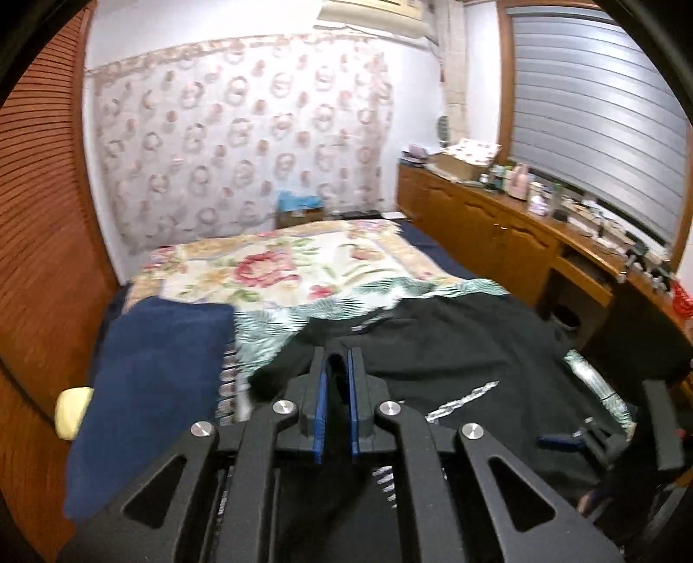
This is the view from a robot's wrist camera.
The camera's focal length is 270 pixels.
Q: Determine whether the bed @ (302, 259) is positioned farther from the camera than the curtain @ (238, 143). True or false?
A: false
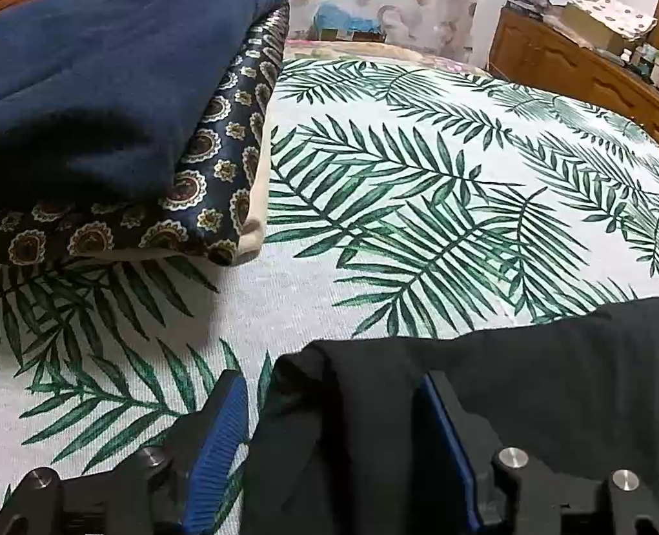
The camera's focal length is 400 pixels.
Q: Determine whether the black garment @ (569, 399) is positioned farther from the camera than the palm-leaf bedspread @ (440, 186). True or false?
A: false
